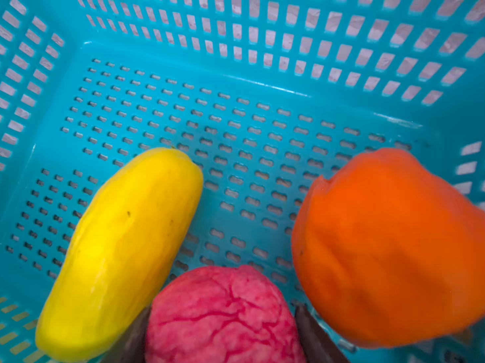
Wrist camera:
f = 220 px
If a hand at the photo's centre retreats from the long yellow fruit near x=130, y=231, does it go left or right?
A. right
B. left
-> A. right
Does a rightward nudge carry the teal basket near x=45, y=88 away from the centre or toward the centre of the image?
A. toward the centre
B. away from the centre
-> A. toward the centre
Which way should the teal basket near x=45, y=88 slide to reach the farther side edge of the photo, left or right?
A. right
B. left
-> A. right
